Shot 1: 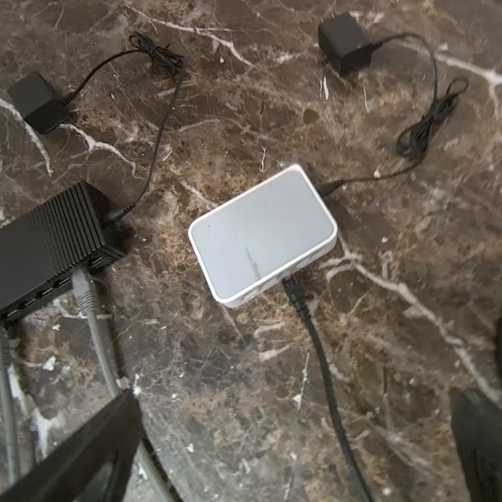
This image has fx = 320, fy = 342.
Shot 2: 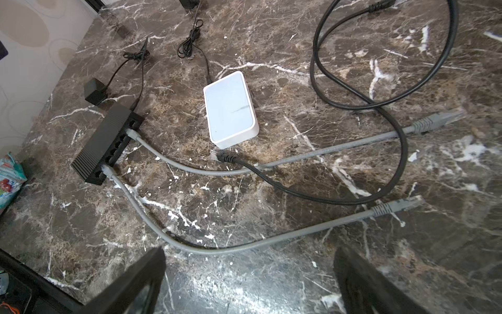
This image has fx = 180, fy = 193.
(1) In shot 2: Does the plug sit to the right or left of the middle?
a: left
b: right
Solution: a
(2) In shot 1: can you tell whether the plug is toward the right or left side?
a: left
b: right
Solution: b
